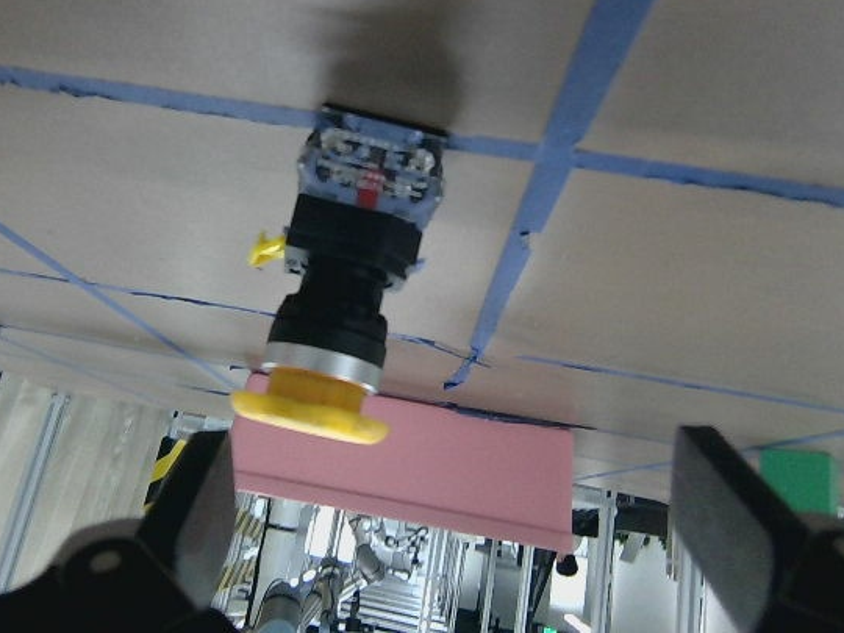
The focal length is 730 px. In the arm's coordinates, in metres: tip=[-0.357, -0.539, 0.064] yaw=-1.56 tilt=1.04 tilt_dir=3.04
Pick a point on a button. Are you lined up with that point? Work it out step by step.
Button: at (347, 297)
Going straight down, the gripper lands at: (494, 136)
Offset right in the picture ≈ -0.029 m
Offset up in the picture ≈ -0.005 m
Picture right, in the arm's axes = (cos(yaw), sin(yaw)) = (cos(-1.56), sin(-1.56)) = (0.011, -1.000)
Picture up, in the arm's axes = (-sin(yaw), cos(yaw)) = (1.000, 0.011)
Move = offset right · picture right + offset up · picture up = -0.029 · (0.011, -1.000) + (-0.005) · (1.000, 0.011) = (-0.005, 0.029) m
Target = tip + move = (-0.357, -0.539) + (-0.005, 0.029) = (-0.362, -0.510) m
Distance to move = √((-0.005)² + 0.029²) = 0.029 m
Lined up (within 0.02 m)? 0.029 ≥ 0.02, so no
